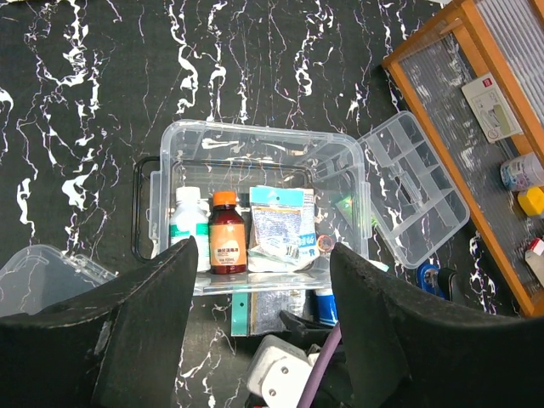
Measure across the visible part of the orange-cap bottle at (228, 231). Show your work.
Real size ≈ 4.1 cm
Edge pixels: (209, 233), (244, 231)
Size in pixels = √((244 − 209)² + (233 − 231)²) = 35 px
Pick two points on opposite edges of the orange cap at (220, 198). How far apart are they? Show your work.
Real size ≈ 2.7 cm
Edge pixels: (213, 199), (235, 198)
Size in pixels = √((235 − 213)² + (199 − 198)²) = 22 px
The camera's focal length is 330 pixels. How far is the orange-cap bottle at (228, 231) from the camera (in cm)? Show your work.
Distance from the camera = focal length × real size ÷ size in pixels = 330 × 4.1 ÷ 35 = 38.7 cm
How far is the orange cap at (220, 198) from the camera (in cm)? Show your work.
Distance from the camera = focal length × real size ÷ size in pixels = 330 × 2.7 ÷ 22 = 40.5 cm
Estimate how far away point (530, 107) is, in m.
0.399
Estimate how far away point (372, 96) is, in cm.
53.0
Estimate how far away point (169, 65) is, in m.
0.442
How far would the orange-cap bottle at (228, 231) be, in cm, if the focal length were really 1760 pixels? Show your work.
Distance from the camera = focal length × real size ÷ size in pixels = 1760 × 4.1 ÷ 35 = 206.2 cm
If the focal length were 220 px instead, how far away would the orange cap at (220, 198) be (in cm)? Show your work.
Distance from the camera = focal length × real size ÷ size in pixels = 220 × 2.7 ÷ 22 = 27.0 cm
